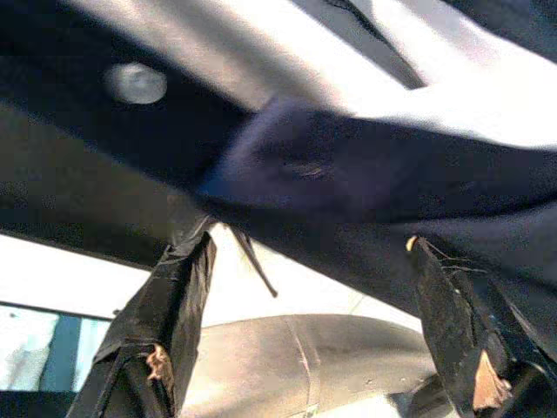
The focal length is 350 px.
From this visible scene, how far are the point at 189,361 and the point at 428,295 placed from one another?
62mm

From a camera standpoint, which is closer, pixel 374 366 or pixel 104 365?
pixel 104 365

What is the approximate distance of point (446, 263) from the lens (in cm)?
8.6

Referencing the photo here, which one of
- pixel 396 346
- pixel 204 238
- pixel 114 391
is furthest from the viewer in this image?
pixel 396 346

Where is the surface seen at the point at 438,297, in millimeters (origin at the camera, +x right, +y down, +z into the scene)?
(39, 23, 86)

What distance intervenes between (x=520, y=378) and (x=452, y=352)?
0.060 ft

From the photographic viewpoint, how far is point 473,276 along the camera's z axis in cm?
7.9

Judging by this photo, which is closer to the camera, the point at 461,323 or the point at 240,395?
the point at 461,323

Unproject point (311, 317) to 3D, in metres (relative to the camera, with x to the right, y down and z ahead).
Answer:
(0.035, 0.121, 0.376)

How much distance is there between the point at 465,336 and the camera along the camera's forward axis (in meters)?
0.074

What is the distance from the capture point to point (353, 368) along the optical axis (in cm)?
35.4

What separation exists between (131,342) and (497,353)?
0.224 ft

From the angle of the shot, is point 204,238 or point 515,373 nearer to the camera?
point 515,373

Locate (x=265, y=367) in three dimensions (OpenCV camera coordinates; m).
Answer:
(-0.011, 0.138, 0.298)

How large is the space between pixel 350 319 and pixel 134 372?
1.192 ft

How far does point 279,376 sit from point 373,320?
0.159m

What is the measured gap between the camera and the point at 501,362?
0.211 ft

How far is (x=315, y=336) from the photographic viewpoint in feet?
1.129

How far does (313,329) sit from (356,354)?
0.053 meters

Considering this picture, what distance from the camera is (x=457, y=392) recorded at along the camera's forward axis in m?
0.078

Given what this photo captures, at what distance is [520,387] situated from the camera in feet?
0.205

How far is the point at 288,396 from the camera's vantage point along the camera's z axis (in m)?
0.301

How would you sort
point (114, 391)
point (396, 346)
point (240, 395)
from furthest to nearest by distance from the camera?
point (396, 346), point (240, 395), point (114, 391)
